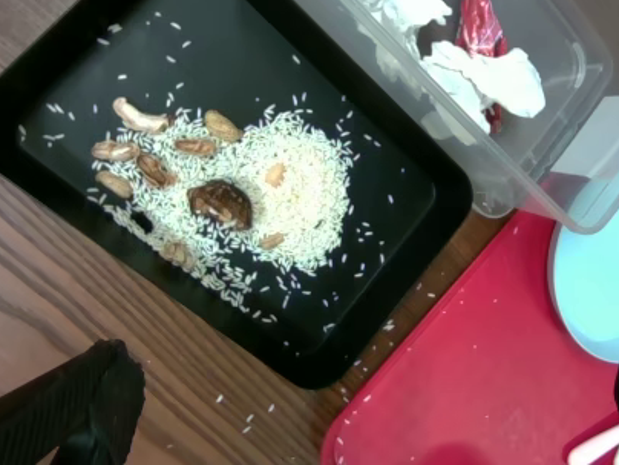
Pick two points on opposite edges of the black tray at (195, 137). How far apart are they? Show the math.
Physical size ≈ 27.3 cm
Edges: (69, 11), (380, 322)
Apparent size = √((380 − 69)² + (322 − 11)²) = 440 px
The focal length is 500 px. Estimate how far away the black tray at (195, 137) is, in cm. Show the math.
Depth = focal length × physical size ÷ apparent size = 500 × 27.3 ÷ 440 = 31.0 cm
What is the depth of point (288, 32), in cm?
34.1
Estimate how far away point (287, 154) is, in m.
0.35
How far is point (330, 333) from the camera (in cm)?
36.9
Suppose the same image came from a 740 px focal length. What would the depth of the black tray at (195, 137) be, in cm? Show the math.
Depth = focal length × physical size ÷ apparent size = 740 × 27.3 ÷ 440 = 45.9 cm
